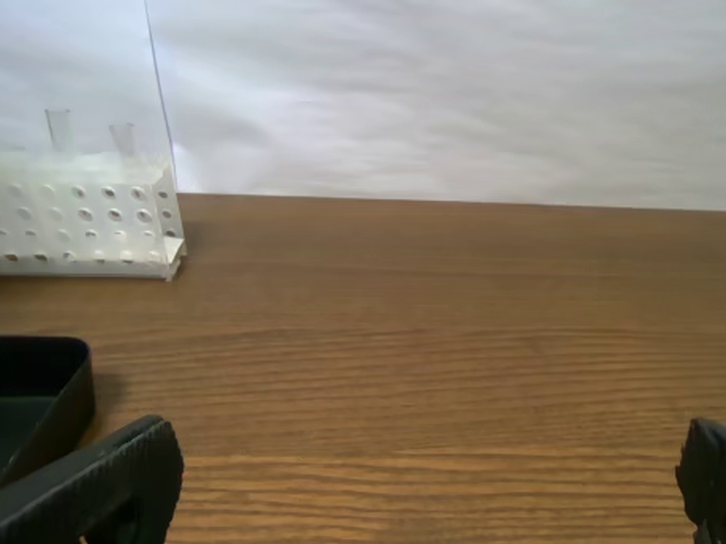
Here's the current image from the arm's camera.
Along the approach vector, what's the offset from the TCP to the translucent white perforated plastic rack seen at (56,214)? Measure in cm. 28.4 centimetres.
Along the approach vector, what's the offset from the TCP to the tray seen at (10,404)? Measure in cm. 13.6 centimetres.
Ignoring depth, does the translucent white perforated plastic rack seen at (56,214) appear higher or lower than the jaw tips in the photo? Higher.
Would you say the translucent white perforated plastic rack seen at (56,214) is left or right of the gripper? Left.
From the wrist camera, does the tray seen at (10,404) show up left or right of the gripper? Left.
